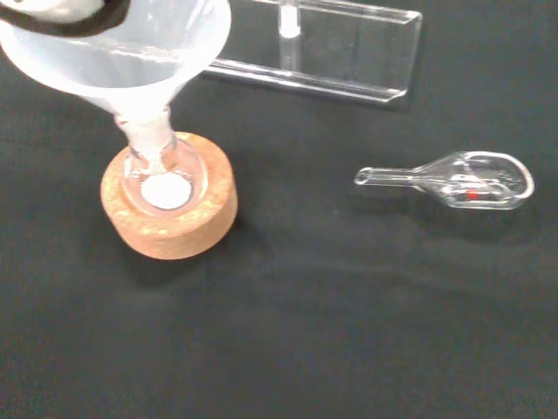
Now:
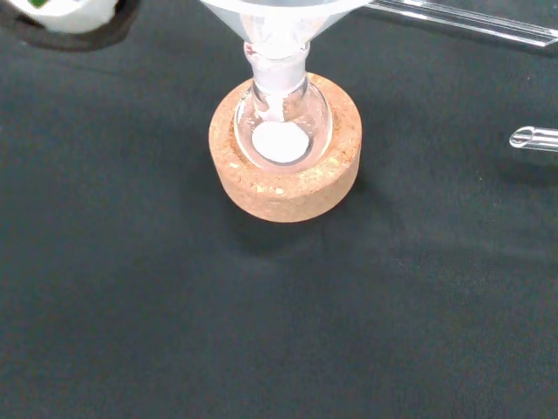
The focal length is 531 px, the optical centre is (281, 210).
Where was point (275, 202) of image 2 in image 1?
[161, 242]
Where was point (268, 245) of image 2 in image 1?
[160, 280]
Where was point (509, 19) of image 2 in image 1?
[357, 82]
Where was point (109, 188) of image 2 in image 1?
[16, 242]
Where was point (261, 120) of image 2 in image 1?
[144, 174]
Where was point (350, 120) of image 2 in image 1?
[222, 169]
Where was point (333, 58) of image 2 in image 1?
[215, 119]
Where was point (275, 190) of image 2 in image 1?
[159, 231]
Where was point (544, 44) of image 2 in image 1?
[386, 100]
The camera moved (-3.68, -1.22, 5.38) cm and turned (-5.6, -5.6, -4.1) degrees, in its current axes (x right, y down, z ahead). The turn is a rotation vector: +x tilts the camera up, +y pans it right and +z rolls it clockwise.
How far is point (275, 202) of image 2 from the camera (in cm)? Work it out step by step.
Match in image 1: (161, 242)
Lens distortion: small
Corrected for the turn = (161, 242) rotated by (5.6, 5.6, 4.1) degrees = (214, 183)
Shift in x = 214 - 275 = -61 px
Pixels from centre = 214 - 281 = -67 px
Depth = (focal length × move right - pixels from centre × move ahead) / shift = (531 × (-3.68) - (-67) × 5.38) / (-61) = (-1954.08 - (-360.46)) / (-61) = -1593.62 / (-61) = 26.1 cm
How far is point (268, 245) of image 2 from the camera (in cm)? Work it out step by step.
Match in image 1: (160, 280)
Lens distortion: small
Corrected for the turn = (160, 280) rotated by (5.6, 5.6, 4.1) degrees = (212, 220)
Shift in x = 212 - 268 = -56 px
Pixels from centre = 212 - 281 = -69 px
Depth = (focal length × move right - pixels from centre × move ahead) / shift = (531 × (-3.68) - (-69) × 5.38) / (-56) = (-1954.08 - (-371.22)) / (-56) = -1582.86 / (-56) = 28.3 cm
